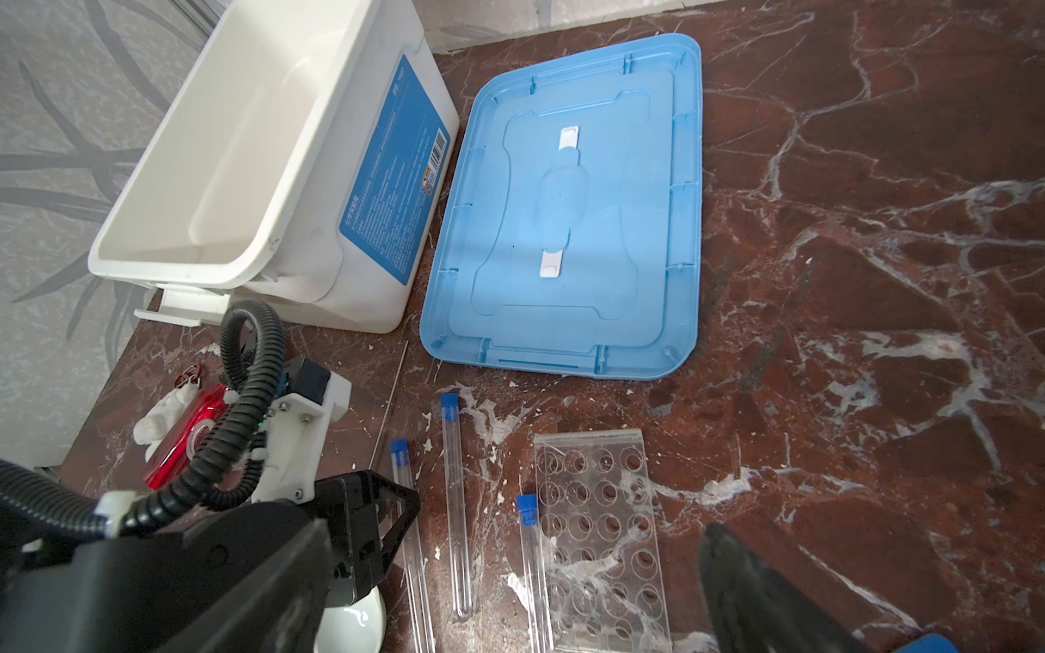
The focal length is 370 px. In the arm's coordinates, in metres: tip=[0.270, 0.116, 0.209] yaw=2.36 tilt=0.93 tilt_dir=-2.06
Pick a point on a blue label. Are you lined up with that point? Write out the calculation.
Blue label: pixel (389, 200)
Where the gripper would land, going straight down: (606, 510)
Gap right in the picture ≈ -0.164 m
Gap up in the picture ≈ 0.253 m
Picture right, in the arm's axes = (cos(yaw), sin(yaw)) = (cos(2.36), sin(2.36)) = (-0.710, 0.704)
Picture up, in the arm's axes = (-sin(yaw), cos(yaw)) = (-0.704, -0.710)
Move = gap right * picture right + gap up * picture up = -0.164 * (-0.710, 0.704) + 0.253 * (-0.704, -0.710) = (-0.062, -0.295) m
Goal = tip + move = (0.270, 0.116) + (-0.062, -0.295) = (0.208, -0.179) m
Distance to move = sqrt((-0.062)^2 + (-0.295)^2) = 0.301 m
Lined up (within 0.02 m)? 0.301 >= 0.02, so no
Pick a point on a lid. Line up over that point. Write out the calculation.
Lid: pixel (564, 284)
Where the gripper would land, going straight down: (606, 510)
Gap right in the picture ≈ -0.017 m
Gap up in the picture ≈ 0.175 m
Picture right, in the arm's axes = (cos(yaw), sin(yaw)) = (cos(2.36), sin(2.36)) = (-0.710, 0.704)
Picture up, in the arm's axes = (-sin(yaw), cos(yaw)) = (-0.704, -0.710)
Move = gap right * picture right + gap up * picture up = -0.017 * (-0.710, 0.704) + 0.175 * (-0.704, -0.710) = (-0.111, -0.136) m
Goal = tip + move = (0.270, 0.116) + (-0.111, -0.136) = (0.159, -0.020) m
Distance to move = sqrt((-0.111)^2 + (-0.136)^2) = 0.176 m
Lined up before moving (within 0.02 m)? 0.176 >= 0.02, so no
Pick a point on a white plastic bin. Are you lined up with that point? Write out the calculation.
White plastic bin: pixel (277, 200)
Where the gripper would land, going straight down: (606, 510)
Gap right in the picture ≈ -0.167 m
Gap up in the picture ≈ 0.177 m
Picture right, in the arm's axes = (cos(yaw), sin(yaw)) = (cos(2.36), sin(2.36)) = (-0.710, 0.704)
Picture up, in the arm's axes = (-sin(yaw), cos(yaw)) = (-0.704, -0.710)
Move = gap right * picture right + gap up * picture up = -0.167 * (-0.710, 0.704) + 0.177 * (-0.704, -0.710) = (-0.006, -0.243) m
Goal = tip + move = (0.270, 0.116) + (-0.006, -0.243) = (0.264, -0.127) m
Distance to move = sqrt((-0.006)^2 + (-0.243)^2) = 0.243 m
Lined up (within 0.02 m)? 0.243 >= 0.02, so no
